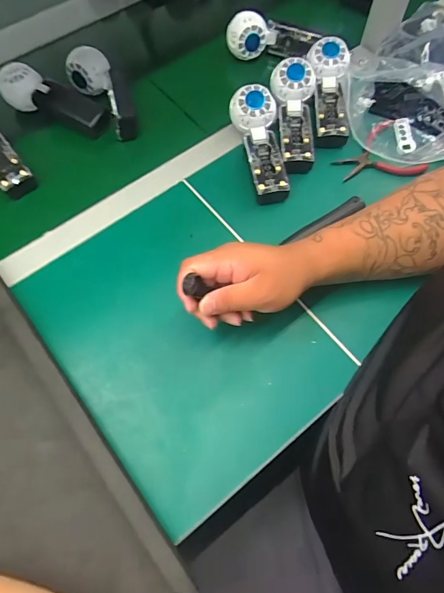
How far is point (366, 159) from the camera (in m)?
0.544
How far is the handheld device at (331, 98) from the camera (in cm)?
56.9
